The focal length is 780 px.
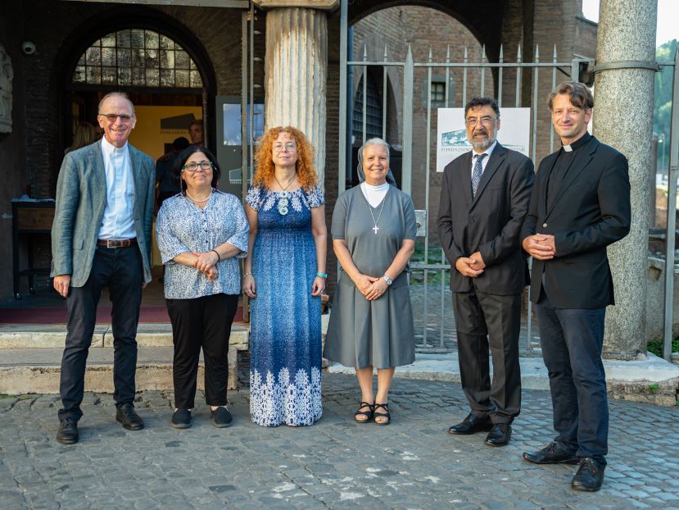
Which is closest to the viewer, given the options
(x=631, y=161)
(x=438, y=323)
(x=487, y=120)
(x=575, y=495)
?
(x=575, y=495)

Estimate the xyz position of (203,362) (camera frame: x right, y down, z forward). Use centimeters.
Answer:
(-105, 83, 598)

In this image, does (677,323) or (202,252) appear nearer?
(202,252)

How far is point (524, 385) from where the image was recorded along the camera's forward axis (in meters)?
6.30

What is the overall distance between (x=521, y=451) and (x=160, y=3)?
4.56 metres

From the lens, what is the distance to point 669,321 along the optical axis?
6.50m

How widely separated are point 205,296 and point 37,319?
2797 millimetres

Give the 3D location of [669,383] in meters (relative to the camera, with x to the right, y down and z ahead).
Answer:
(2.59, 1.01, 6.12)

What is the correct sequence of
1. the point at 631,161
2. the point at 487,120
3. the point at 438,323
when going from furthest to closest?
1. the point at 438,323
2. the point at 631,161
3. the point at 487,120

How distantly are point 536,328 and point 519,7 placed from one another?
4647 millimetres

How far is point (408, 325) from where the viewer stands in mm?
5190

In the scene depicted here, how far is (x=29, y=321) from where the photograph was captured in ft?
22.7

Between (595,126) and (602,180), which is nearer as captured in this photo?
(602,180)

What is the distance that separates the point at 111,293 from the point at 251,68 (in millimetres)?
2451

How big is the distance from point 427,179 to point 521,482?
2768mm

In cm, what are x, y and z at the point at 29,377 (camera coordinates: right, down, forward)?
(-229, 91, 575)

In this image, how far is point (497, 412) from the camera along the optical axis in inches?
188

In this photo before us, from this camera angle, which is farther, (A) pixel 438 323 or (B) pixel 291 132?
(A) pixel 438 323

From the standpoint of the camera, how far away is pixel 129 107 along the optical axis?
4.93 m

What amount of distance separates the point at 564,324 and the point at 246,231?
2.07 meters

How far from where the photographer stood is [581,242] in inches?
159

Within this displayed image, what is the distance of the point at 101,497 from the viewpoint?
3857 mm

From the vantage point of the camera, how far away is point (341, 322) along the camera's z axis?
17.1 ft
